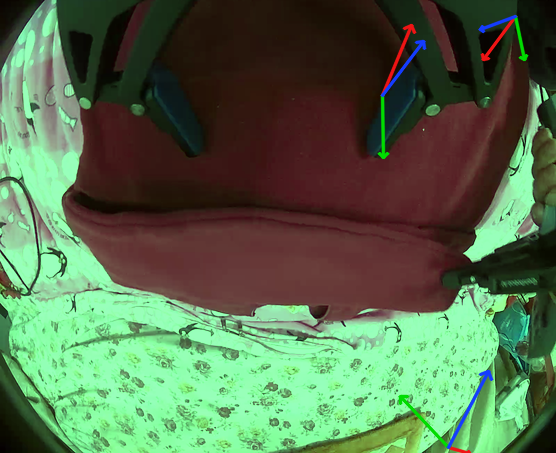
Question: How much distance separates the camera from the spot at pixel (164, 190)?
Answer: About 4.7 inches.

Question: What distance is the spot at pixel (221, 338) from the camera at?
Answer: About 10.0 inches.

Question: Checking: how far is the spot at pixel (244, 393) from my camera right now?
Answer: About 10.0 inches.

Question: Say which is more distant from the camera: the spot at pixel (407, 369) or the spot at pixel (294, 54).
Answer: The spot at pixel (407, 369).

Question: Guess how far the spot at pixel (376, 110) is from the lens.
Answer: About 3.9 inches.

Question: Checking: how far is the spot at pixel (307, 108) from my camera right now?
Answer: About 3.9 inches.

